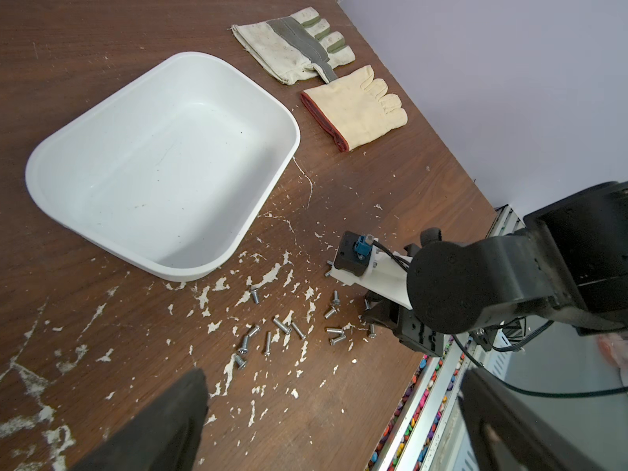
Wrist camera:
Using the gripper's own axes, the move from the fingertips to the white rounded plastic storage box near (x=156, y=175) is 19.4 cm to the left, 0.8 cm up and 22.7 cm forward.
